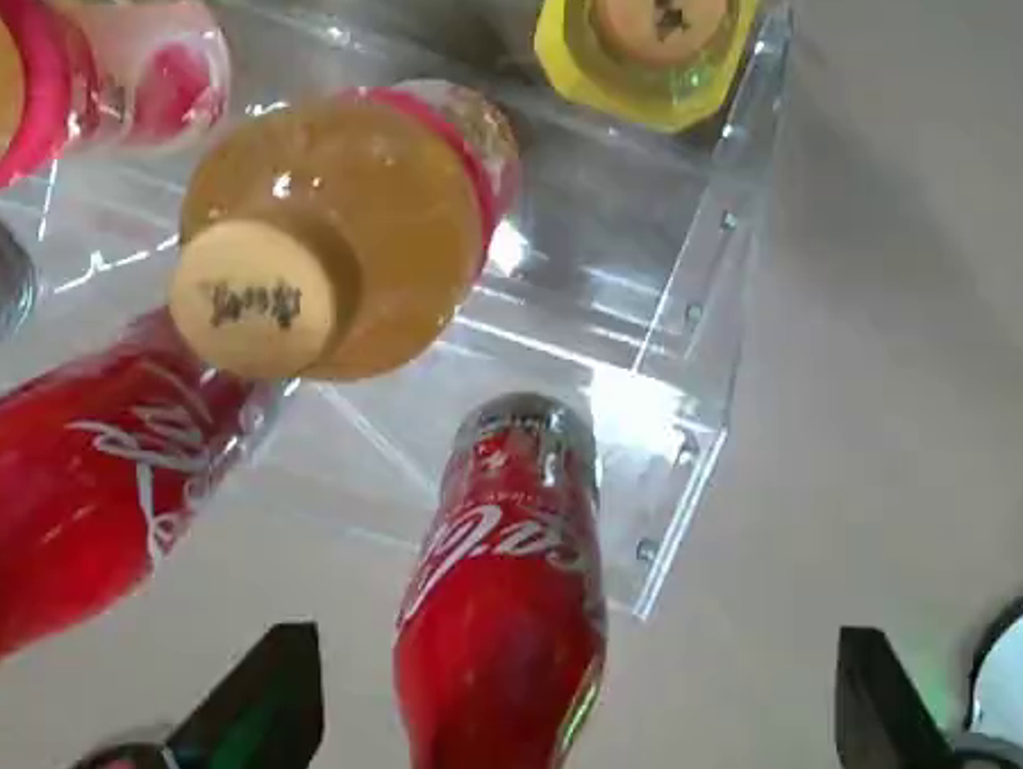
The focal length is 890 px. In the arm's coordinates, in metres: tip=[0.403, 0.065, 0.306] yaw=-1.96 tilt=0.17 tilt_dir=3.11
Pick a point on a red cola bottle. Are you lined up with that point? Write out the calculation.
Red cola bottle: at (498, 638)
Where the gripper would land: (588, 281)
Gap right in the image ≈ -0.019 m
Gap up in the image ≈ -0.020 m
Image right, in the arm's axes = (cos(yaw), sin(yaw)) = (cos(-1.96), sin(-1.96)) = (-0.379, -0.925)
Image up, in the arm's axes = (-sin(yaw), cos(yaw)) = (0.925, -0.379)
Move = gap right · image right + gap up · image up = -0.019 · (-0.379, -0.925) + (-0.020) · (0.925, -0.379) = (-0.011, 0.025) m
New position = tip + move = (0.403, 0.065) + (-0.011, 0.025) = (0.392, 0.090) m
Length of the move = √((-0.011)² + 0.025²) = 0.027 m
Lined up (within 0.02 m)? 0.027 ≥ 0.02, so no
